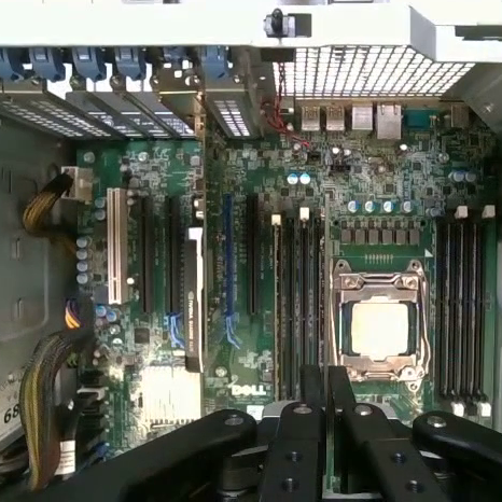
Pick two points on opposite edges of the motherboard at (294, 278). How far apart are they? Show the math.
True size ≈ 31.4 cm
Endpoints: (85, 295), (494, 262)
Size in the image = √((494 − 85)² + (295 − 262)²) = 410 px
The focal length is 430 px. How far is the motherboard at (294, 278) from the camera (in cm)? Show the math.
Depth = focal length × true size ÷ size in the image = 430 × 31.4 ÷ 410 = 32.9 cm
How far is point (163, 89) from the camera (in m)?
0.213
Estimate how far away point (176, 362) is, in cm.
32.6
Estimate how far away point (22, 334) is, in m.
0.271
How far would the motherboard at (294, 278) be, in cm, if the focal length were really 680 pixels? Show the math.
Depth = focal length × true size ÷ size in the image = 680 × 31.4 ÷ 410 = 52.1 cm
